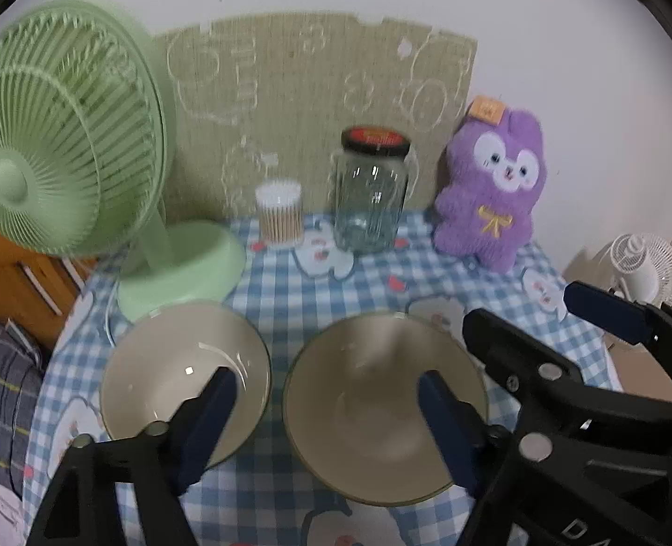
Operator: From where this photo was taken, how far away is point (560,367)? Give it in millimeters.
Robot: 58 millimetres
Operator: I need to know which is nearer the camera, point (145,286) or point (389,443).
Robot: point (389,443)
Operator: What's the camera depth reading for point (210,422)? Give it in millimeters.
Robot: 80 millimetres
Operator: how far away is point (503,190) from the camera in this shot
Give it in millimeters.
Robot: 284 millimetres
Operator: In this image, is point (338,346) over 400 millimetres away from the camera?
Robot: no
